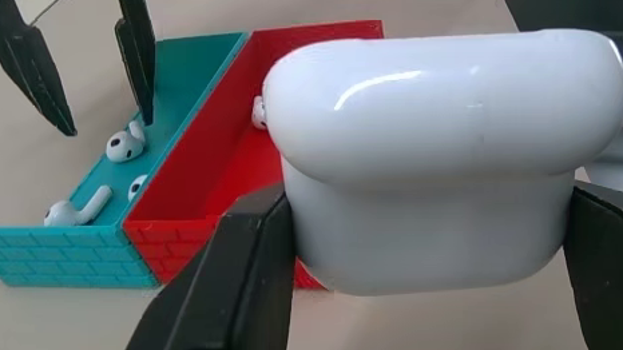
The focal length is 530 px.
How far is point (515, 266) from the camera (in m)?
0.09
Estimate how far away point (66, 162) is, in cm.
27.1
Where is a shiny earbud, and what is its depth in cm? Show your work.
Pixel: (126, 146)
Edges: (108, 158), (144, 132)
Apparent span = √((144 - 108)² + (158 - 132)²) = 44 px
True span ≈ 2.1 cm
Depth = focal length × true span / apparent span = 530 × 2.1 / 44 = 25.3 cm
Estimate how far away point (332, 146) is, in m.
0.07
